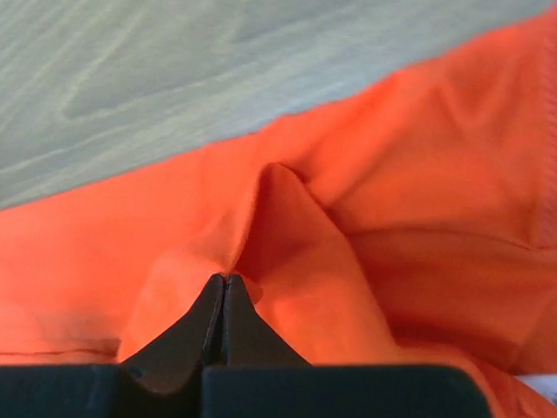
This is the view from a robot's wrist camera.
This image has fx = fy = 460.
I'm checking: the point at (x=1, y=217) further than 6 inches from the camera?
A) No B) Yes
B
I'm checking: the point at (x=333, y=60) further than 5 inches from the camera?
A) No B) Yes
B
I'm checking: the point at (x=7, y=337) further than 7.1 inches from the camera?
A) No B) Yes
B
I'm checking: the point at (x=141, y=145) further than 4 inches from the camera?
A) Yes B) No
A
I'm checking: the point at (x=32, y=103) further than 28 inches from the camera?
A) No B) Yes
A
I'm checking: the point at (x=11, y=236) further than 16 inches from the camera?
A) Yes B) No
B
